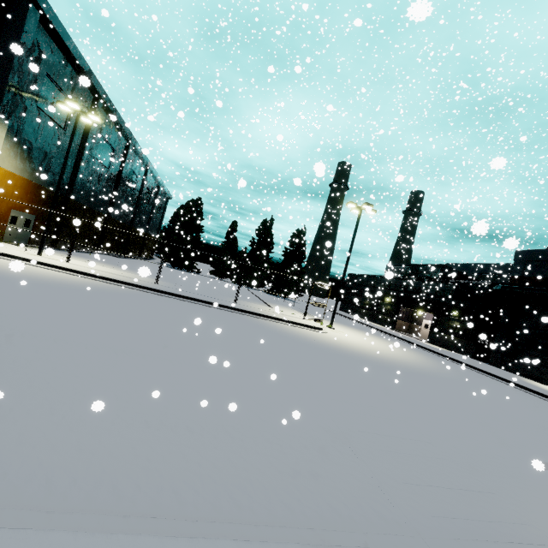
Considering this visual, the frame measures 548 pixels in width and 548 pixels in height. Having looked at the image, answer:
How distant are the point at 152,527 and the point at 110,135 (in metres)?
38.7

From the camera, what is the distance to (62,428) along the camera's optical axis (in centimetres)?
359

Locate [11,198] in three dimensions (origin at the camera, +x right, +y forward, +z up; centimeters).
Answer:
(-1910, 1994, 551)

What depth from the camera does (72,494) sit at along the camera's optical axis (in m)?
2.74

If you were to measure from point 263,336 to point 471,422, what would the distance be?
7.83 metres

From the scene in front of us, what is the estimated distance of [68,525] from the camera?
2369 millimetres

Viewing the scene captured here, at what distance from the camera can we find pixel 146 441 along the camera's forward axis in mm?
3764

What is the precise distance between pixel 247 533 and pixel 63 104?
78.3 feet

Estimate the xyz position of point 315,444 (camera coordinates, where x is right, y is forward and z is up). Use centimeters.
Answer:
(72, 477, -297)

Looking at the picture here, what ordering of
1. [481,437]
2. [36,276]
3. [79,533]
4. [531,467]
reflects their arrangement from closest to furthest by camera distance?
[79,533] → [531,467] → [481,437] → [36,276]

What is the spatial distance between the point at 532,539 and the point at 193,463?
4860mm

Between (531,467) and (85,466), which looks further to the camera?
(531,467)

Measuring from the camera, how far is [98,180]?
31.5 meters

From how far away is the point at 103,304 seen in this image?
1062 cm

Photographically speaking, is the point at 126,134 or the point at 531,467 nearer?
the point at 531,467

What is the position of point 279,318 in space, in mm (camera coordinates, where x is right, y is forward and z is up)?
(370, 18234, -2935)

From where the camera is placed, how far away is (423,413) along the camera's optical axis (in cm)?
784

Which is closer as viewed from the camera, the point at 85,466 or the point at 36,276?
the point at 85,466

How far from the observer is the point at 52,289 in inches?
426

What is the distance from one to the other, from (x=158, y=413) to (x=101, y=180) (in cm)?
3594

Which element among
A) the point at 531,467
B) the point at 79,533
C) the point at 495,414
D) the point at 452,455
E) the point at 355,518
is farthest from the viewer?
the point at 495,414

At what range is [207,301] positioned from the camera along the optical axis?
17.2 m

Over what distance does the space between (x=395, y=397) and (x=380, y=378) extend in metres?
2.01
